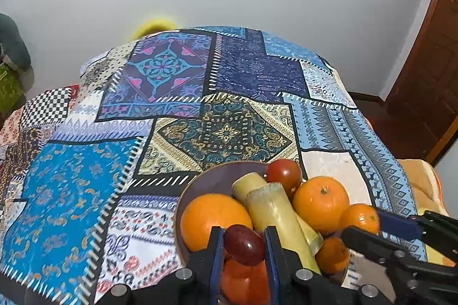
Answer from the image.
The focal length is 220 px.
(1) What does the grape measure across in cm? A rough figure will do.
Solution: The physical width of the grape comes out to 2 centimetres.
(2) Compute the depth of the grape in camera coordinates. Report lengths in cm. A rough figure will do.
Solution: Relative to the camera, the grape sits at a depth of 11 centimetres.
